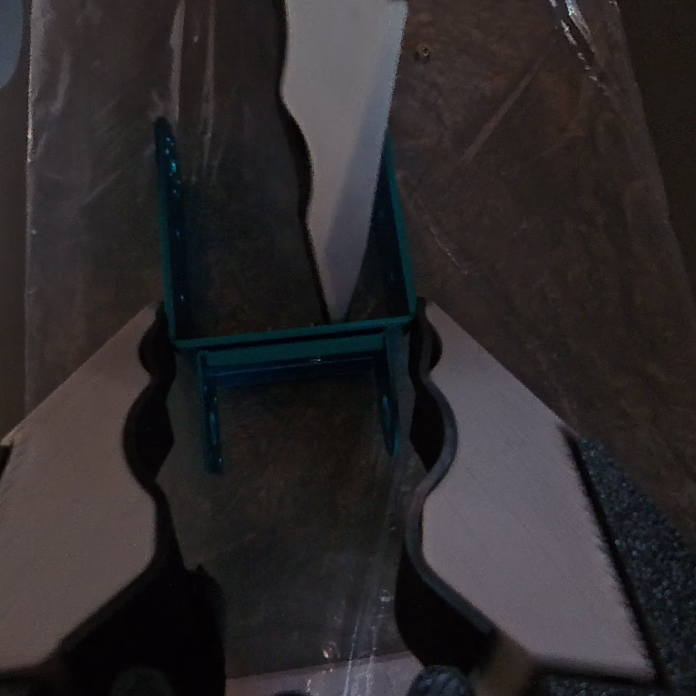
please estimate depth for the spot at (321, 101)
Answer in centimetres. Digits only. 10.8
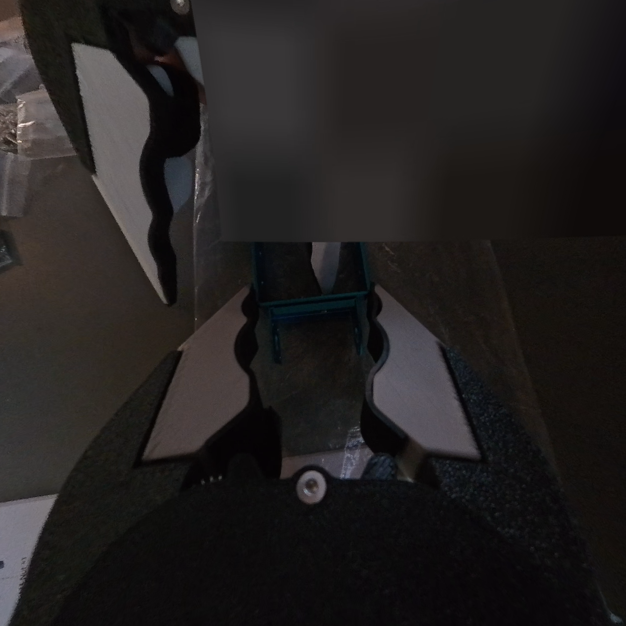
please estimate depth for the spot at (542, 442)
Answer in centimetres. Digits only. 13.4
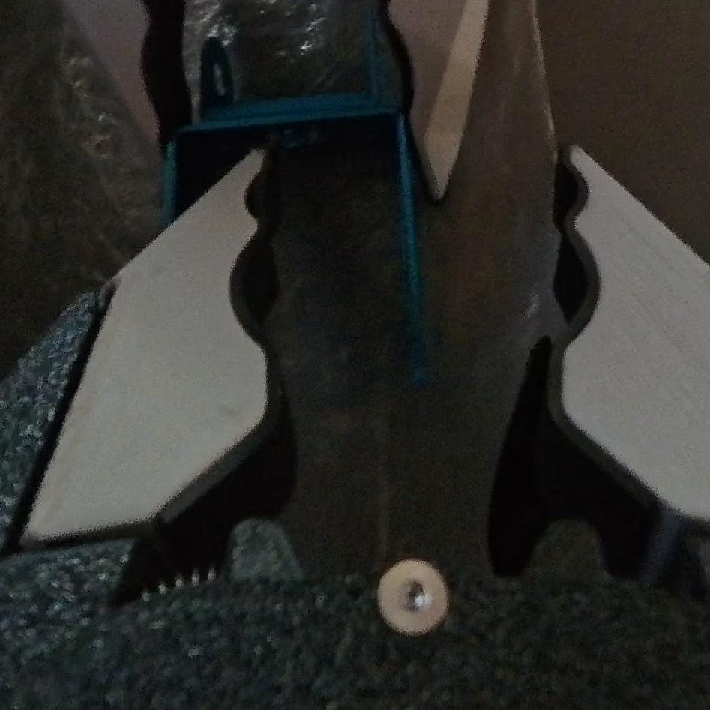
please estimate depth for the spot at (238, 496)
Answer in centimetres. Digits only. 7.7
